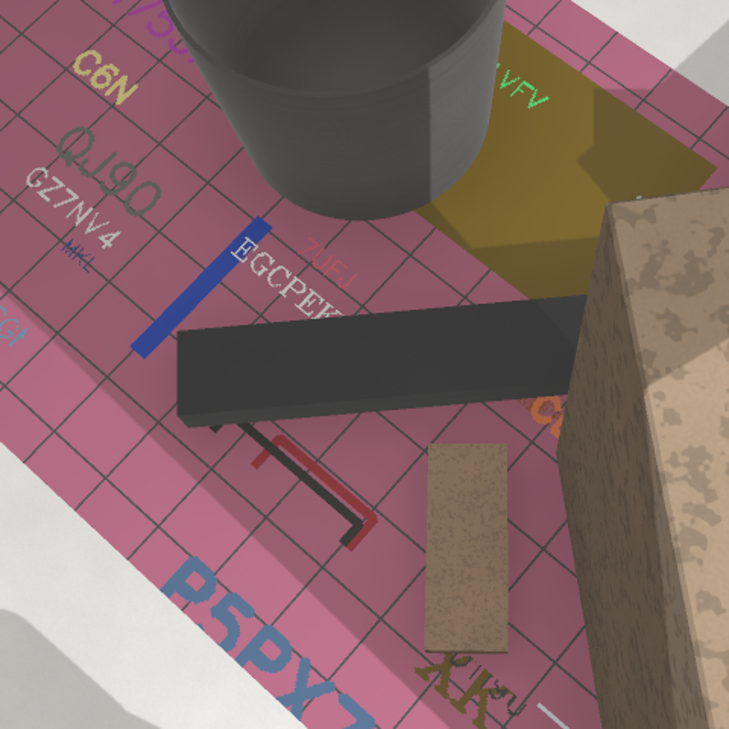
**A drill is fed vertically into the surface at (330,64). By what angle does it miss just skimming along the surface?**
~90°

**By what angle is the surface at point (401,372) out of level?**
~0°

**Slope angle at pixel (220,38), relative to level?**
~86°

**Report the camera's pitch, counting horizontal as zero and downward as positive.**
~70°

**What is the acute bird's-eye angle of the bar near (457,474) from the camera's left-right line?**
~88°

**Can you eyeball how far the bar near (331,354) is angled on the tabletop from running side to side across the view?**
~3°

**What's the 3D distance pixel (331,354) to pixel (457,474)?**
~5.8 cm

